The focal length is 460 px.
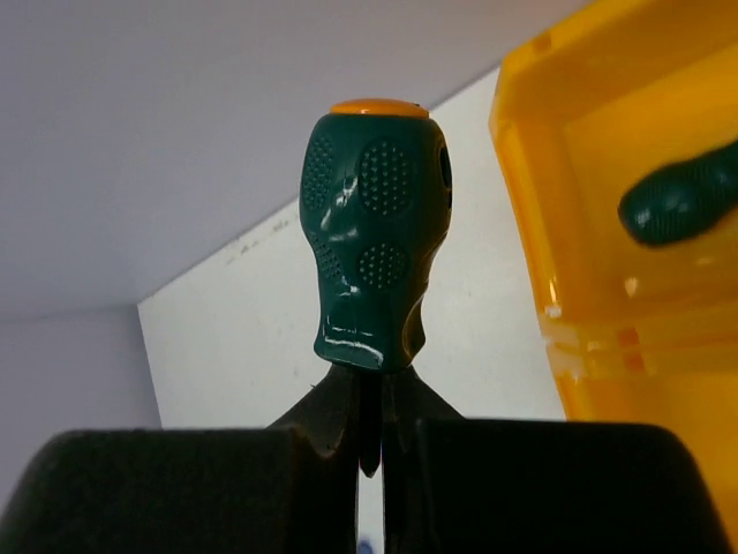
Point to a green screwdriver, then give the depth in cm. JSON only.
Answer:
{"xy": [375, 231], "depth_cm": 9.6}

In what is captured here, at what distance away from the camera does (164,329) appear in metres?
0.717

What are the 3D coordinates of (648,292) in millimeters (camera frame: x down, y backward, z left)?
(6, -219, -134)

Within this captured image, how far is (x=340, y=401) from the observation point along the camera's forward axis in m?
0.092

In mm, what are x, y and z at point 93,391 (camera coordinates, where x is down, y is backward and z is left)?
(191, -767, 480)

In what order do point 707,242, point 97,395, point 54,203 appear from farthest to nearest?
point 97,395
point 54,203
point 707,242

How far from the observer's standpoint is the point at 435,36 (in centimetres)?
21.9

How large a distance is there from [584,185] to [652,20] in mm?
89

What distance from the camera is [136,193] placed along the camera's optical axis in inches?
13.12

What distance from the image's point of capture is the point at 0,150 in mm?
238

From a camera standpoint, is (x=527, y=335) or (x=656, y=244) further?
(x=527, y=335)

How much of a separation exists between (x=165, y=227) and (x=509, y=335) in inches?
13.02

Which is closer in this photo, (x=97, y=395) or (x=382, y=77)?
(x=382, y=77)

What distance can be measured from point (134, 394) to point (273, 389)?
45.8 centimetres

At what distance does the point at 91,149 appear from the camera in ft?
0.839

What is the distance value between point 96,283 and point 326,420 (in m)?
0.638

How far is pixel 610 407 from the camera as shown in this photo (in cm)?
20.4

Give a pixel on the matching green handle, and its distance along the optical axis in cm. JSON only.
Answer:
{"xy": [680, 196], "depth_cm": 18.1}

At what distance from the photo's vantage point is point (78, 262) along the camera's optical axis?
484 millimetres
